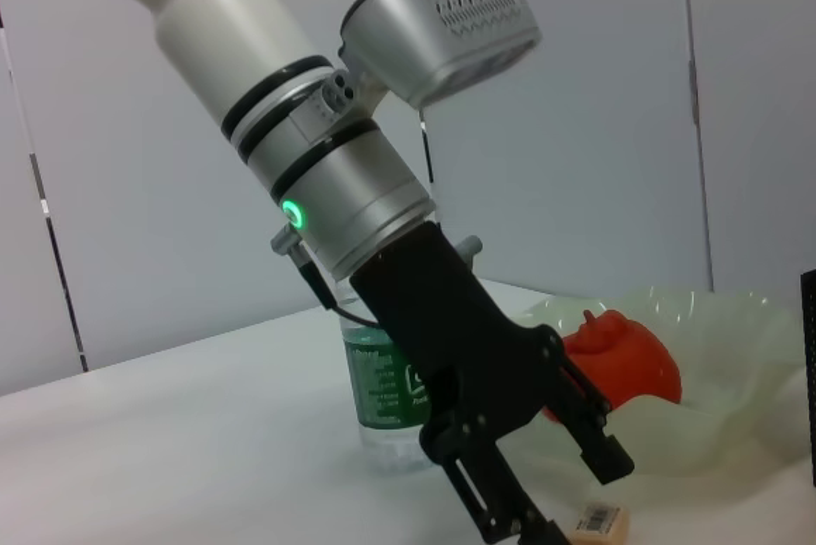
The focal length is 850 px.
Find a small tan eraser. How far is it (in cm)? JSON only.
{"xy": [601, 528], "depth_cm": 39.5}
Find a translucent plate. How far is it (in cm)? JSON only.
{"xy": [711, 365], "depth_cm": 55.7}
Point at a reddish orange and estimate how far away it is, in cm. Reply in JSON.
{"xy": [619, 358], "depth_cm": 50.1}
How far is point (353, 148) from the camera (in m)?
0.36
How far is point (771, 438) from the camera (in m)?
0.49
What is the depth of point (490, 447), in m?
0.34
